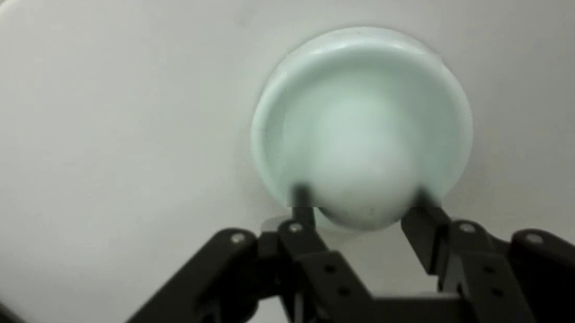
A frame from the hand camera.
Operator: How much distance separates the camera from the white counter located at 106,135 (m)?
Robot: 0.205 meters
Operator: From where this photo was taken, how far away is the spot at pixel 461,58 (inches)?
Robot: 6.7 inches
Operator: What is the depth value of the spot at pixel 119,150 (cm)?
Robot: 20.9 centimeters
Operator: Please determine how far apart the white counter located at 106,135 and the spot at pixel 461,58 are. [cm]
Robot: 18.1 centimeters
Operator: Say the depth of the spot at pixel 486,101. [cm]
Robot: 17.9 centimeters
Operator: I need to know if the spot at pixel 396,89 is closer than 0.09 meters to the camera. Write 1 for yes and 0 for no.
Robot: 0
